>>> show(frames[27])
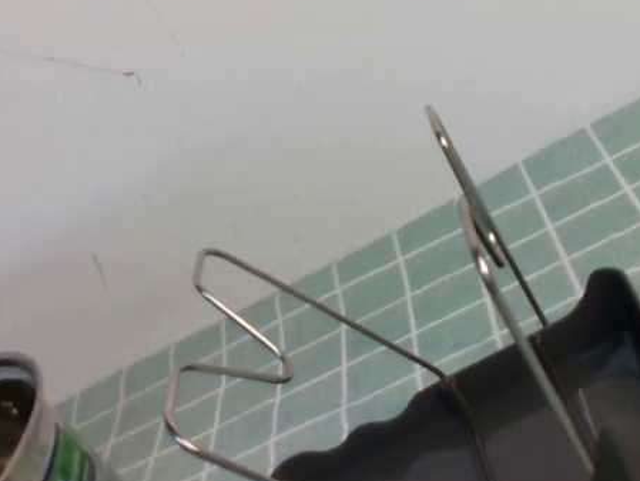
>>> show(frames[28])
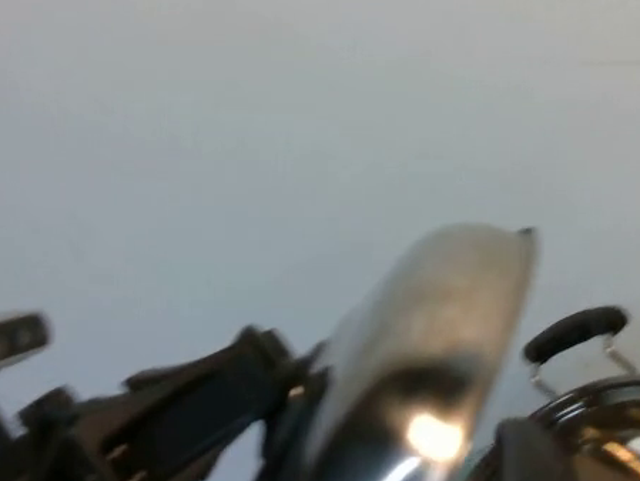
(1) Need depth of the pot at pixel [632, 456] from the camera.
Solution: 52.1 centimetres
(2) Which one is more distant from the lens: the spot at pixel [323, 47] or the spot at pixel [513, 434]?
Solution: the spot at pixel [323, 47]
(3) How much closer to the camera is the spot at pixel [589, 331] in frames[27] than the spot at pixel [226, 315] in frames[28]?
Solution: 37.0 centimetres
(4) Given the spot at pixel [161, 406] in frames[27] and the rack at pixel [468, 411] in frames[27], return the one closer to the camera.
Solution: the rack at pixel [468, 411] in frames[27]
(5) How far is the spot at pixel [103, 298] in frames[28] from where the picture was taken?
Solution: 80.4 centimetres
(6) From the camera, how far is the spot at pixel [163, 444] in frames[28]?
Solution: 32.1 centimetres
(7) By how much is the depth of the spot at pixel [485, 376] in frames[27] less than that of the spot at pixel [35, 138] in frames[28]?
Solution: 27.7 centimetres
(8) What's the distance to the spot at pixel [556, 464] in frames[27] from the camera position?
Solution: 36.9 centimetres
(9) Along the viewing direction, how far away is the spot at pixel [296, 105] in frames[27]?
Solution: 59.3 centimetres
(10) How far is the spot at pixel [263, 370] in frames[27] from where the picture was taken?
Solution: 53.3 centimetres
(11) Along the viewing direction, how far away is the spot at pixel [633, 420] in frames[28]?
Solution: 51.6 centimetres
